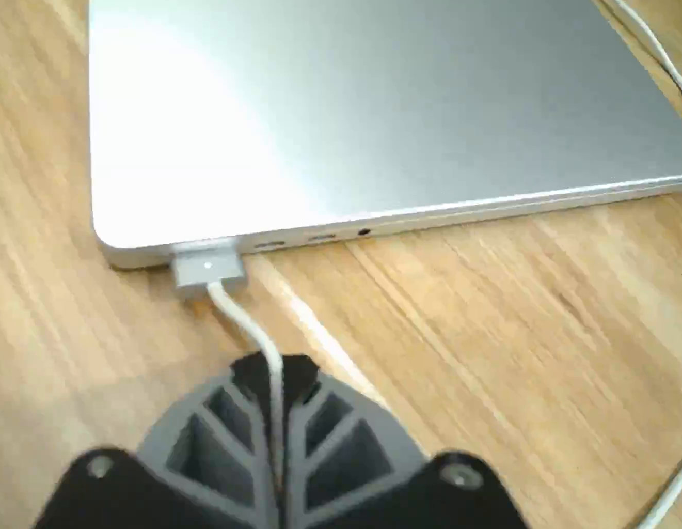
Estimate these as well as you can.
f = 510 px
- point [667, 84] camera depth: 23.6cm.
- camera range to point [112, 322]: 12.7cm.
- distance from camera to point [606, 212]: 18.5cm.
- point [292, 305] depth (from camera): 14.2cm.
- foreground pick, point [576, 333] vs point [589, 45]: Point [576, 333].
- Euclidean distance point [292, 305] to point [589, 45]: 16.9cm.
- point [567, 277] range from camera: 16.8cm.
